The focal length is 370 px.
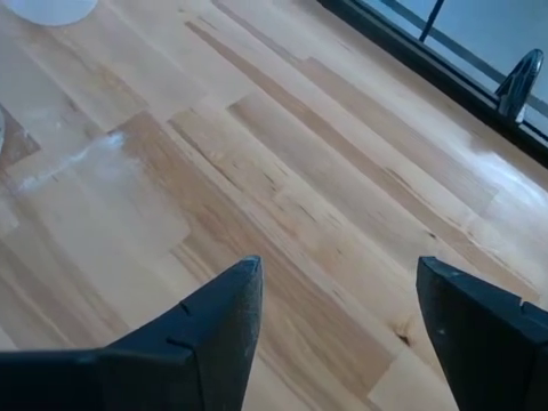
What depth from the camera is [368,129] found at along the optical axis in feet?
1.117

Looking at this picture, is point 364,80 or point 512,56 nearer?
point 364,80

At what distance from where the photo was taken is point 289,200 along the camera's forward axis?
302 mm

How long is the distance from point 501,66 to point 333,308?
1.244ft

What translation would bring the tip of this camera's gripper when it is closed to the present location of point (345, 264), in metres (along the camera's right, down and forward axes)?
(0.034, 0.026, 0.173)

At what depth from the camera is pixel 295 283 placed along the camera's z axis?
272 millimetres

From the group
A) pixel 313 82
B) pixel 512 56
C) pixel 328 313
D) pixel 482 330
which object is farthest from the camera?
pixel 512 56

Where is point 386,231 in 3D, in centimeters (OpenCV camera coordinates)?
(9.2, 2.1, 29.5)

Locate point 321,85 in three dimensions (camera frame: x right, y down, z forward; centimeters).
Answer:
(4.7, -11.8, 36.2)

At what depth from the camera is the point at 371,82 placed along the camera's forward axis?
1.205 feet

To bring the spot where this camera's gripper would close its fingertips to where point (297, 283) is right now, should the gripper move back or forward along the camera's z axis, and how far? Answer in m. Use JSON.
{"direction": "forward", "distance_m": 0.164}

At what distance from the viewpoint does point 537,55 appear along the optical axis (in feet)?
1.115

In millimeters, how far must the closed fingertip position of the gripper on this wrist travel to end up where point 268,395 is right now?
168

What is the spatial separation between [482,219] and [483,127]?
106mm

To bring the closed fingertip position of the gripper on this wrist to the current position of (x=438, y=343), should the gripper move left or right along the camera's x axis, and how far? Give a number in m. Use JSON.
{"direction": "right", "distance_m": 0.020}

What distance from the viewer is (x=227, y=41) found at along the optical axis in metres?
0.379

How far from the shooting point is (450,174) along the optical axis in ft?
1.061

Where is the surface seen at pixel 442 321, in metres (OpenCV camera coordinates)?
(0.041, 0.028, 0.086)

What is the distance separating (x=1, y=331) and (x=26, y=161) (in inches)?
5.04

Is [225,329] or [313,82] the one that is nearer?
[225,329]

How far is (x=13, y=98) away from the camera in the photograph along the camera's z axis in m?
0.330

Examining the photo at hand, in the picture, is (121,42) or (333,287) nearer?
(333,287)

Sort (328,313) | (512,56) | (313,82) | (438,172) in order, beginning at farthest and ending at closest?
(512,56), (313,82), (438,172), (328,313)

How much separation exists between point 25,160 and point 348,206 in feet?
0.841

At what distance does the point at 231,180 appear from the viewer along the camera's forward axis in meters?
0.307

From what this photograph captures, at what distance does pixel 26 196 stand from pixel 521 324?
32.3cm

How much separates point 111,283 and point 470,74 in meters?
0.380
